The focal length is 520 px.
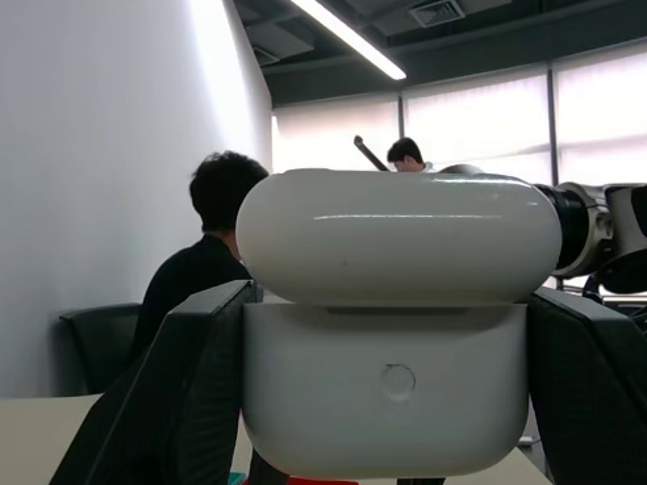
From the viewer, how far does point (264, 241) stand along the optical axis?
79mm

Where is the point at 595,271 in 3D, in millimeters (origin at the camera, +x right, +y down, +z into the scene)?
(195, 21, 362)

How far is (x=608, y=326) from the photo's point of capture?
0.071m

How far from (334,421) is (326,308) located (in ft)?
0.062

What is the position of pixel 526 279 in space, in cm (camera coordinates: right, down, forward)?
(3.2, 0.6, 7.9)

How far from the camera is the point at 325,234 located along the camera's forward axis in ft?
0.255

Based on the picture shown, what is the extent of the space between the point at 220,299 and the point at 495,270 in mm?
44

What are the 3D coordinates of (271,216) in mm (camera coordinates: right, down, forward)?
(-8, -4, 79)

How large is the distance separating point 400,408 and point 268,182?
0.043 meters

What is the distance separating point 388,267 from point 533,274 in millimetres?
23

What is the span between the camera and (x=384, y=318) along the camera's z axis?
0.085 meters

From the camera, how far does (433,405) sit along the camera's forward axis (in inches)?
3.32

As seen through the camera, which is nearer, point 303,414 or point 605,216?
point 303,414

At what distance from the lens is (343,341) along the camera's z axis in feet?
0.279

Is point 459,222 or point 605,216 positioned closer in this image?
point 459,222

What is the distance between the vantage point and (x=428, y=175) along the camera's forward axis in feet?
0.270

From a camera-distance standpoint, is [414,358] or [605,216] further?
[605,216]

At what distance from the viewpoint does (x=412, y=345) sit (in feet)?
0.278

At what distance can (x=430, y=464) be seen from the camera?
0.084 metres
